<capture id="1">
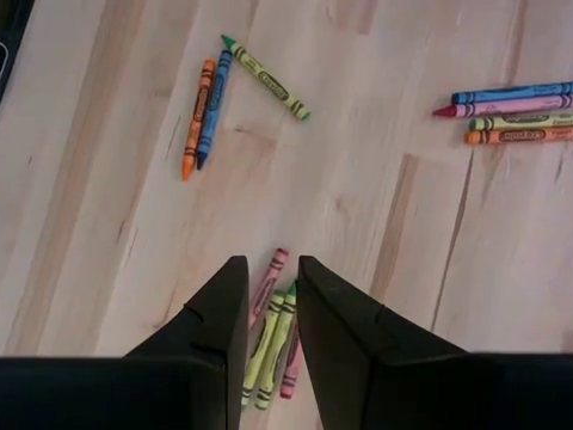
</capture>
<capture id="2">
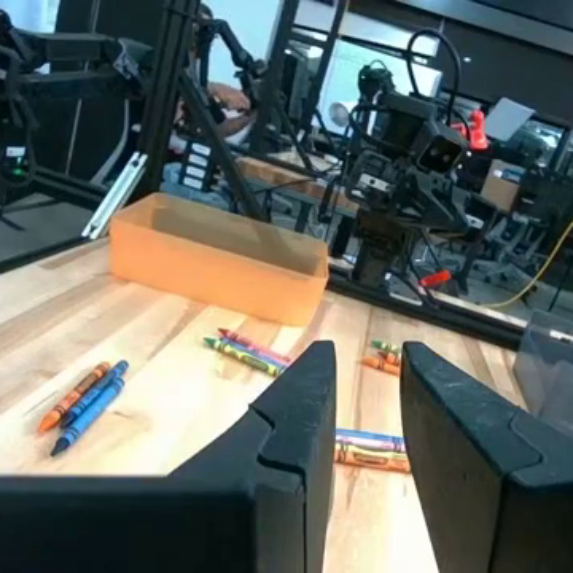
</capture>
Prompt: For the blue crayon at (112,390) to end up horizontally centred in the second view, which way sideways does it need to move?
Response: right

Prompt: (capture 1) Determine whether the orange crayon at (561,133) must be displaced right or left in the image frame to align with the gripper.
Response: left

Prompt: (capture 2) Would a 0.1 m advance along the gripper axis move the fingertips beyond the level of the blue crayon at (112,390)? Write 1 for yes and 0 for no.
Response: 0

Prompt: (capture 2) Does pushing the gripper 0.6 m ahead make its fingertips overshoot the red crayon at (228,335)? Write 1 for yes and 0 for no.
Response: 1

